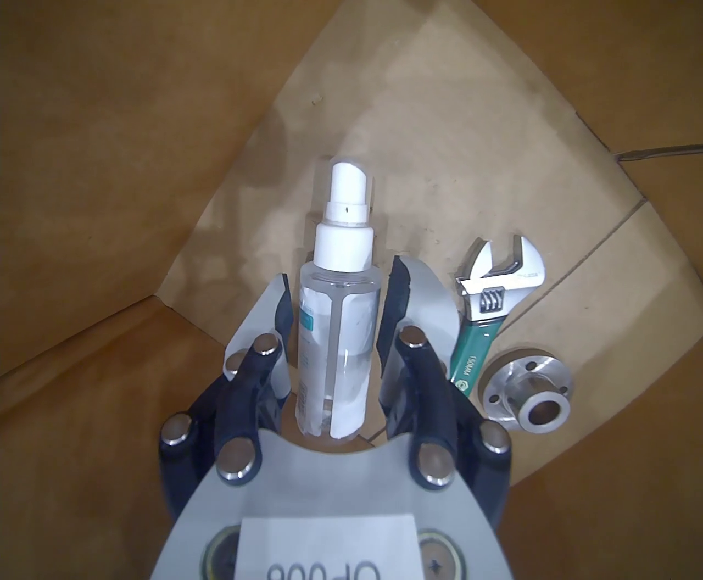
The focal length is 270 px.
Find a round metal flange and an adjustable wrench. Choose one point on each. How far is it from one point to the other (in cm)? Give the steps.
Round metal flange: at (525, 389), depth ≈ 14.4 cm
Adjustable wrench: at (491, 290), depth ≈ 13.7 cm
Difference across the image ≈ 6.2 cm
Depth difference = 14.4 - 13.7 = 0.7 cm
Total distance = sqrt(difference across the image^2 + depth difference^2) = sqrt(6.2^2 + 0.7^2) = 6.2 cm
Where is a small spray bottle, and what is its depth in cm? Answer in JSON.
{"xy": [340, 284], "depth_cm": 10.2}
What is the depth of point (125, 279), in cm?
11.7
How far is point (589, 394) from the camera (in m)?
0.160
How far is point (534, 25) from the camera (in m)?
0.094
